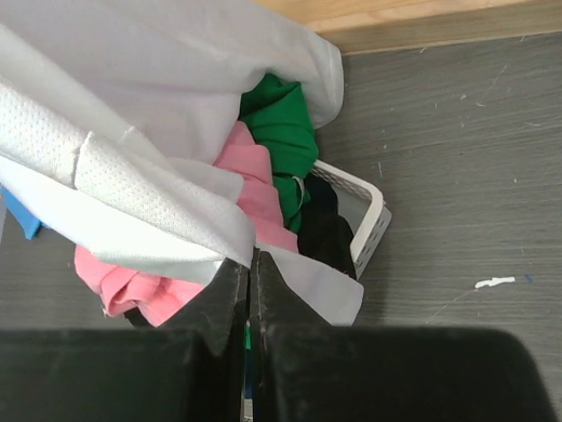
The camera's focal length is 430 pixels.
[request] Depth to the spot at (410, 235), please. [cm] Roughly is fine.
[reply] 42 cm.
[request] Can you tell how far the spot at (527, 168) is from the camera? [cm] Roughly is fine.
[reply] 39 cm.
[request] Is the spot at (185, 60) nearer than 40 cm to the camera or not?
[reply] Yes.
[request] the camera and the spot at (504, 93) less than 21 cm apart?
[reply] No.
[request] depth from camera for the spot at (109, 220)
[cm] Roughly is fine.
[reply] 15 cm.
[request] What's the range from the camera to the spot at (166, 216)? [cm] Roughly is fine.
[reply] 13 cm.
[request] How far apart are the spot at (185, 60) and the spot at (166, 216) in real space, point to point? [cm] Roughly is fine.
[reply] 17 cm.
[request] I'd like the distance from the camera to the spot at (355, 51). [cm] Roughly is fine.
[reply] 49 cm.
